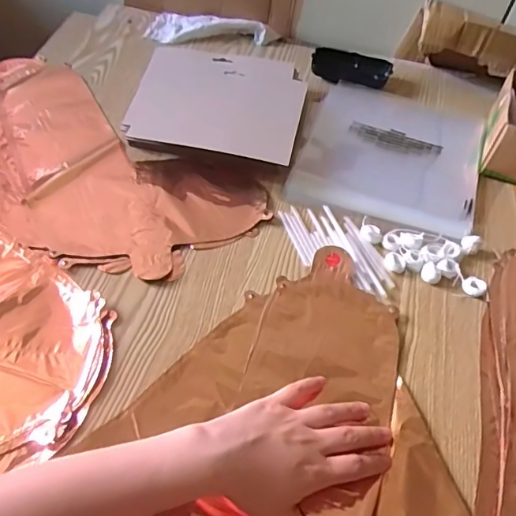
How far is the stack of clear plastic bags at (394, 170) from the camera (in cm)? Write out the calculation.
Endpoints: (297, 153), (476, 193)
Actual span ≈ 22.7 cm
Span in pixels = √((476 - 297)² + (193 - 153)²) = 183 px
Focal length ≈ 480 px
Distance = focal length · actual span / span in pixels = 480 · 22.7 / 183 = 59.5 cm
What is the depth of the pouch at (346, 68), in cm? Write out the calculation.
Endpoints: (311, 61), (390, 76)
Actual span ≈ 11.7 cm
Span in pixels = √((390 - 311)² + (76 - 61)²) = 80 px
Distance = focal length · actual span / span in pixels = 480 · 11.7 / 80 = 70.2 cm
